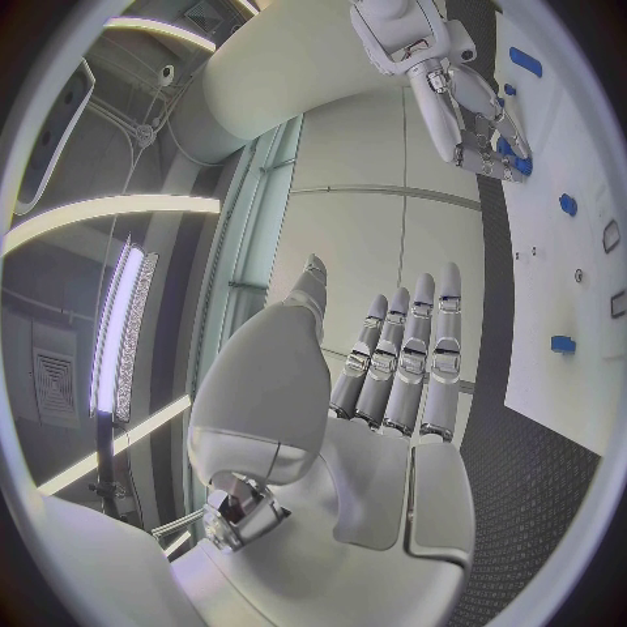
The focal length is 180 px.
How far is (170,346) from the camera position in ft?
5.66

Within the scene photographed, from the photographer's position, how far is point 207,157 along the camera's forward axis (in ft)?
5.23

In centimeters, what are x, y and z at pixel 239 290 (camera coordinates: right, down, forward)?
(-90.6, -24.9, 195.9)

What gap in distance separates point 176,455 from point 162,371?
1010mm

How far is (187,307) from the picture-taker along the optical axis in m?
1.77

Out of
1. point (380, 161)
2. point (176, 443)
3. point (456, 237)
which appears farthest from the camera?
point (176, 443)

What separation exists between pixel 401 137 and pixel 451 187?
0.50 m

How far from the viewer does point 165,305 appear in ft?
5.44

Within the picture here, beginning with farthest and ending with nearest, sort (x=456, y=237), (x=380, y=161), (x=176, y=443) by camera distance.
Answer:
1. (x=176, y=443)
2. (x=380, y=161)
3. (x=456, y=237)

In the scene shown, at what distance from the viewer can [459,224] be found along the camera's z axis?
0.84 m

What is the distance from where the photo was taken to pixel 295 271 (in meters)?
1.28

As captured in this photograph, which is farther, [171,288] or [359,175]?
[171,288]

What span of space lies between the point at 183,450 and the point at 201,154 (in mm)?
2984

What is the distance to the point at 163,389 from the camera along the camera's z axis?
1.64m

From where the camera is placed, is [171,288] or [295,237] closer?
[295,237]

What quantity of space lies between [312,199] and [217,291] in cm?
138.2

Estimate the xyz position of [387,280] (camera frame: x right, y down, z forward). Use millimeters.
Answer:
(441, -182, 1030)

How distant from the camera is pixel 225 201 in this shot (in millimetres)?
1691

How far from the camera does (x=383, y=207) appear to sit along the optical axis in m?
1.06

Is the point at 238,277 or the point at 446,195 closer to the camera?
the point at 446,195

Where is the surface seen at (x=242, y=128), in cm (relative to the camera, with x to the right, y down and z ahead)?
(-76.3, -155.7, 132.7)

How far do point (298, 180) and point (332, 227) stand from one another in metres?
0.54

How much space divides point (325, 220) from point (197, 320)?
160.5 cm
